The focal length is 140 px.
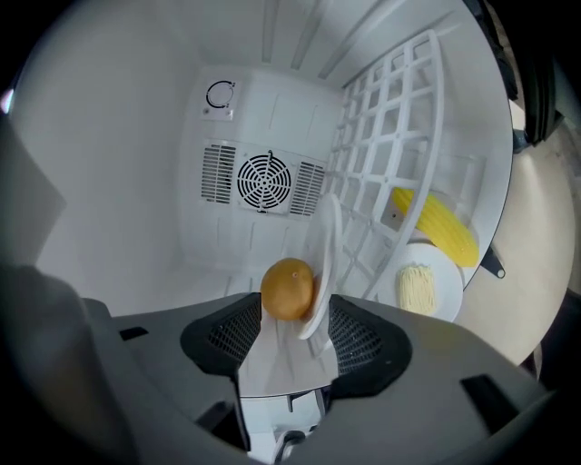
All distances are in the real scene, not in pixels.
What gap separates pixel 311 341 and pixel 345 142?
0.871 feet

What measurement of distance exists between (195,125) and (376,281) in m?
0.28

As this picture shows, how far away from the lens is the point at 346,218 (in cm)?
14.1

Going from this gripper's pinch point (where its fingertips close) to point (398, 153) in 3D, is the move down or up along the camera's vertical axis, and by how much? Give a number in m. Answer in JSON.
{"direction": "up", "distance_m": 0.110}

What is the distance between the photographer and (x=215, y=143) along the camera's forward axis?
0.520ft

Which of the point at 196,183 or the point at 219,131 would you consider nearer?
the point at 219,131

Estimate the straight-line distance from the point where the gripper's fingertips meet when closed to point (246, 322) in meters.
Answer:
0.04

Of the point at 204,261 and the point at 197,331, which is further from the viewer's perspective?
the point at 204,261

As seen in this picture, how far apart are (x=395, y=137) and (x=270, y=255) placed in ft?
0.80

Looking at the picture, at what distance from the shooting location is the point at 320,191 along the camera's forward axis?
21.5cm

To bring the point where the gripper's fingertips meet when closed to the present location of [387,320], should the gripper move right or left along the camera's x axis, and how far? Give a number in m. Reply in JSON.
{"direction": "right", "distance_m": 0.051}

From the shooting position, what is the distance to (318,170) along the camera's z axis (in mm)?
201

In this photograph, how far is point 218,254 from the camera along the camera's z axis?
0.767 ft

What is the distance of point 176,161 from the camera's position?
147mm

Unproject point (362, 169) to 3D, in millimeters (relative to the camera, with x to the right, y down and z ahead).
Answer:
(69, -60, 119)

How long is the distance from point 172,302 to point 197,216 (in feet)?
0.45

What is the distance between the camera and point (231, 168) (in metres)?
0.18

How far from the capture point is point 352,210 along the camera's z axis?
131 millimetres

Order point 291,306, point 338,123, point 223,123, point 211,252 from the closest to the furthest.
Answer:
point 291,306 → point 223,123 → point 338,123 → point 211,252

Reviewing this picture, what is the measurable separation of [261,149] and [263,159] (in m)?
0.01

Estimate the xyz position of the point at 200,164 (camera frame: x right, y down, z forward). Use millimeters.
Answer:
(-134, -96, 166)

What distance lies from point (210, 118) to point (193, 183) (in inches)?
3.81

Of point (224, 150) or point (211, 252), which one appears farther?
point (211, 252)

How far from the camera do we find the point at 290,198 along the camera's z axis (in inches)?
8.32

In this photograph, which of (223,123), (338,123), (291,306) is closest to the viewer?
(291,306)

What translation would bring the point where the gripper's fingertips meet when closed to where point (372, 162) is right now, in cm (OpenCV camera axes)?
(8.1, -11.6, 0.1)

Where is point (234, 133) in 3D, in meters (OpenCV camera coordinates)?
(-0.080, -0.135, 0.158)
